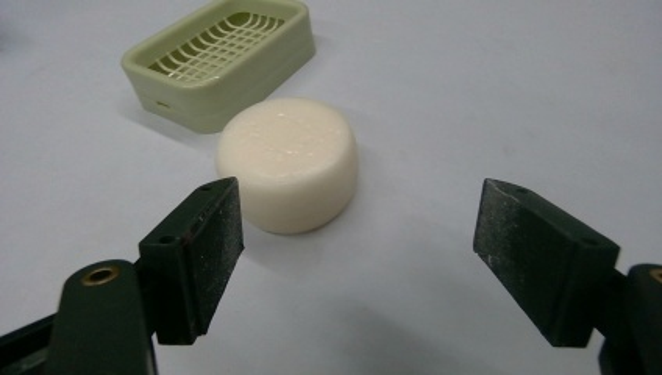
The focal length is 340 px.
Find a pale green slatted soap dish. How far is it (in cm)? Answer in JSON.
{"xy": [228, 72], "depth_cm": 19.7}
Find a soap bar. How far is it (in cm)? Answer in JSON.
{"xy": [288, 155], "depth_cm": 14.4}
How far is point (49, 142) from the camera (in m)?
0.220
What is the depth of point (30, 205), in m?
0.187
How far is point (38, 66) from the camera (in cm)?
29.0
